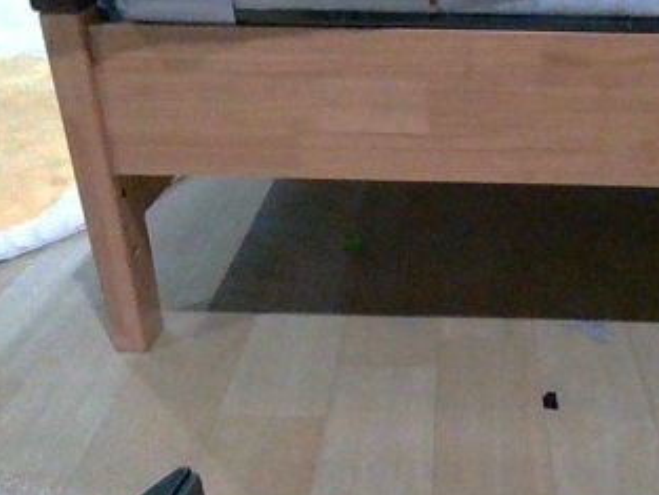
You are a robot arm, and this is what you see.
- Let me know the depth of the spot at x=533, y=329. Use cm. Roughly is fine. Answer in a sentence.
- The range from the camera to the spot at x=533, y=329 is 108 cm.
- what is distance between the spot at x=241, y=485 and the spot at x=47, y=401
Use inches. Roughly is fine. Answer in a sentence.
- A straight line from the spot at x=241, y=485 to the spot at x=47, y=401 would be 11 in long.
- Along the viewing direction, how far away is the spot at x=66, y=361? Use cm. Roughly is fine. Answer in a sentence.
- In this image, the depth of the spot at x=66, y=361 is roughly 107 cm.
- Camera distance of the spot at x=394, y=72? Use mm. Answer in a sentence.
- Measured from the camera, the spot at x=394, y=72 is 852 mm away.
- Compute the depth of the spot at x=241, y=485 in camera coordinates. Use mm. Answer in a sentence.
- The camera is separated from the spot at x=241, y=485 by 849 mm.
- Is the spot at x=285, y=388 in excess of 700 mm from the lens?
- Yep
